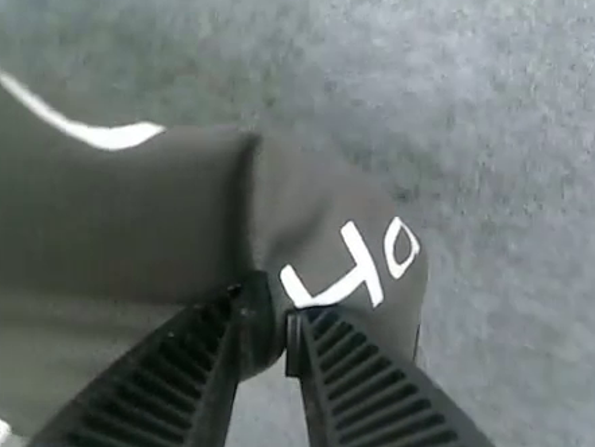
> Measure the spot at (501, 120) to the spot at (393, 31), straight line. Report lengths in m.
0.082
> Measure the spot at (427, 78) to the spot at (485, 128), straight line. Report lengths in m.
0.045
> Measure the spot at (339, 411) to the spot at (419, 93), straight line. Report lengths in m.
0.279
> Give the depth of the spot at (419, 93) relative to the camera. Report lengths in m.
0.346
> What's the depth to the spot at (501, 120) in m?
0.352
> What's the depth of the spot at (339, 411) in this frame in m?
0.095
